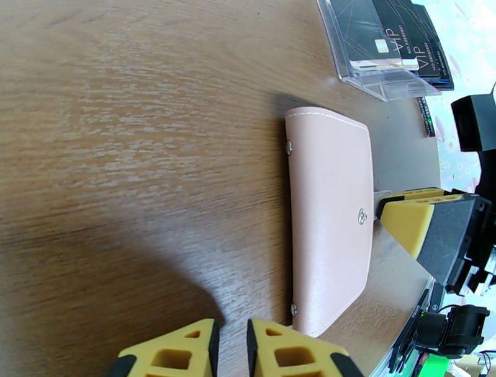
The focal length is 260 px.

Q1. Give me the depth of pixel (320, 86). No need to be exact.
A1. 136 millimeters.

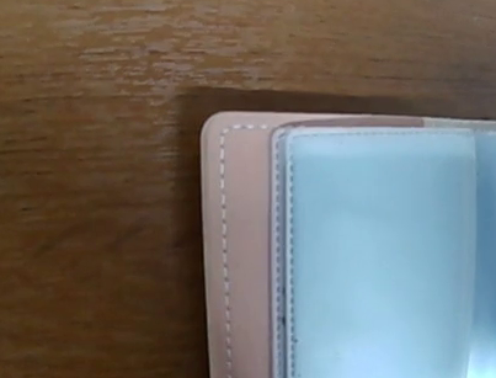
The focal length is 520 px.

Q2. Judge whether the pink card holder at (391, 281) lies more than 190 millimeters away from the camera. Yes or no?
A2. no

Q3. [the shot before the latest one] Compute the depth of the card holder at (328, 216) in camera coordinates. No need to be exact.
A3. It's about 110 millimeters away.

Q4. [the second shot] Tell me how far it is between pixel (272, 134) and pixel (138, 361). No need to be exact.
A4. About 54 millimeters.

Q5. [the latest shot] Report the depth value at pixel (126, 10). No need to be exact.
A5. Around 98 millimeters.

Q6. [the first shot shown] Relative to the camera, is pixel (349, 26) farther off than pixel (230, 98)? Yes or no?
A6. yes

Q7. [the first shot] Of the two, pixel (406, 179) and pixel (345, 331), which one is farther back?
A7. Pixel (406, 179) is the more distant one.

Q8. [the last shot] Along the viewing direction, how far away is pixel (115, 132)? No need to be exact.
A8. About 98 millimeters from the camera.

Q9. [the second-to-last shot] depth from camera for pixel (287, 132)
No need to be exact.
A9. Estimated at 108 millimeters.

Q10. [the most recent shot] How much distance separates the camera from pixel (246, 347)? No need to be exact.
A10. Pixel (246, 347) sits about 106 millimeters away.

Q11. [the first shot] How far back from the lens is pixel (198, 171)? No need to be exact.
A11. About 88 millimeters from the camera.

